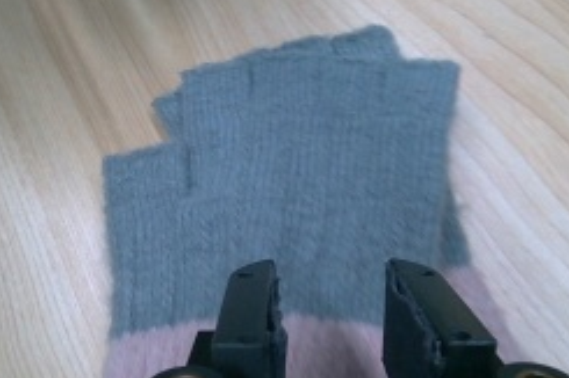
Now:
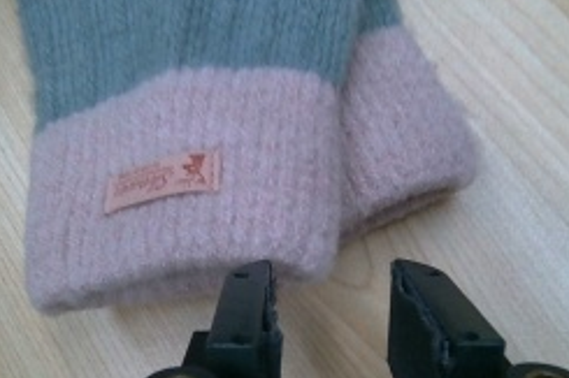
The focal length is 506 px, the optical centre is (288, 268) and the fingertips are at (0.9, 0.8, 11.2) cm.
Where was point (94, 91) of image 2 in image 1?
[172, 305]
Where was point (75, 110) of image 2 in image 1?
[153, 324]
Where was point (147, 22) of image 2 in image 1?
[234, 248]
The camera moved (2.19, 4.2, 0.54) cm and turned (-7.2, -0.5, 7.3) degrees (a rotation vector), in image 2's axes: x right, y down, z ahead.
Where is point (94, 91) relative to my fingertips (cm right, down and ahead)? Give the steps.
In image 1: (172, 305)
Lens distortion: small
Corrected for the turn = (172, 305) rotated by (7.2, 0.5, -7.3) degrees = (179, 256)
Parallax in y = 256 − 91 = 165 px
Pixels from centre = 256 − 268 = -12 px
Depth = (focal length × move down − pixels from centre × move ahead) ÷ parallax = (506 × 4.2 − (-12) × 0.54) ÷ 165 = (2125.2 − (-6.48)) ÷ 165 = 2131.68 ÷ 165 = 12.9 cm
Right of the camera = (x − centre x) × depth ÷ focal length = (94 − 288) × 12.9 ÷ 506 = -4.9 cm
Down from the camera = (y − centre y) × depth ÷ focal length = (91 − 268) × 12.9 ÷ 506 = -4.5 cm
Offset = (right, down, depth) − fingertips = (-4.9, -4.5, 12.9) − (0.9, 0.8, 11.2) = (-5.8, -5.3, 1.7) cm
Would the fingertips close on that exact spot? no
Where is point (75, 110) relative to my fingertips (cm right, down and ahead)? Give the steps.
In image 1: (153, 324)
Lens distortion: small
Corrected for the turn = (153, 324) rotated by (7.2, 0.5, -7.3) degrees = (163, 277)
Parallax in y = 277 − 110 = 167 px
Pixels from centre = 277 − 268 = 9 px
Depth = (focal length × move down − pixels from centre × move ahead) ÷ parallax = (506 × 4.2 − 9 × 0.54) ÷ 167 = (2125.2 − 4.86) ÷ 167 = 2120.34 ÷ 167 = 12.7 cm
Right of the camera = (x − centre x) × depth ÷ focal length = (75 − 288) × 12.7 ÷ 506 = -5.3 cm
Down from the camera = (y − centre y) × depth ÷ focal length = (110 − 268) × 12.7 ÷ 506 = -4.0 cm
Offset = (right, down, depth) − fingertips = (-5.3, -4.0, 12.7) − (0.9, 0.8, 11.2) = (-6.2, -4.8, 1.5) cm
Would the fingertips close on that exact spot? no
